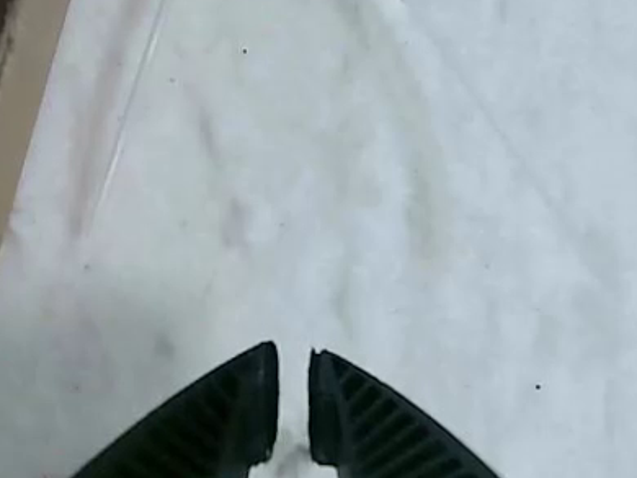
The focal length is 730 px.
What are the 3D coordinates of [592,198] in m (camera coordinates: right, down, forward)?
(0.089, -0.013, 0.239)

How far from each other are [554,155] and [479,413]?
9.0 cm

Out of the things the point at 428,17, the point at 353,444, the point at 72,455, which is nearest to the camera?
the point at 353,444

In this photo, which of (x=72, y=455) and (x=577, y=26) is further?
(x=577, y=26)

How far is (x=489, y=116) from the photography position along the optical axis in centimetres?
23.9

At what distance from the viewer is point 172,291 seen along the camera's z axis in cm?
19.4

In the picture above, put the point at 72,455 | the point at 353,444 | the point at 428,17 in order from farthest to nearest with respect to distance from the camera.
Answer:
the point at 428,17, the point at 72,455, the point at 353,444

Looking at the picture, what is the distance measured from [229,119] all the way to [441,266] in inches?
2.95

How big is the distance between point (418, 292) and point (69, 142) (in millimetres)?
104

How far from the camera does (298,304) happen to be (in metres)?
0.201

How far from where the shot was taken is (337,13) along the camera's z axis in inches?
9.28

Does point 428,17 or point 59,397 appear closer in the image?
point 59,397

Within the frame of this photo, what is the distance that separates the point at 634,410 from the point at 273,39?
0.513ft

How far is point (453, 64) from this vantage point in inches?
9.50

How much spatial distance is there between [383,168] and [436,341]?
0.054 meters

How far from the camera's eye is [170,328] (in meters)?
0.191

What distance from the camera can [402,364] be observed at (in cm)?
20.4

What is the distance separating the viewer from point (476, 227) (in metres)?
0.224

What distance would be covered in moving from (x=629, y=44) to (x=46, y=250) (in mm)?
208

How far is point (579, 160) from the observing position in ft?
0.796

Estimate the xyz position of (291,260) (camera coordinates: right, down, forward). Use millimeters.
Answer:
(-8, 6, 205)

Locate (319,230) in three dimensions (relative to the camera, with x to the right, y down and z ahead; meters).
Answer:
(0.000, -0.002, 0.210)
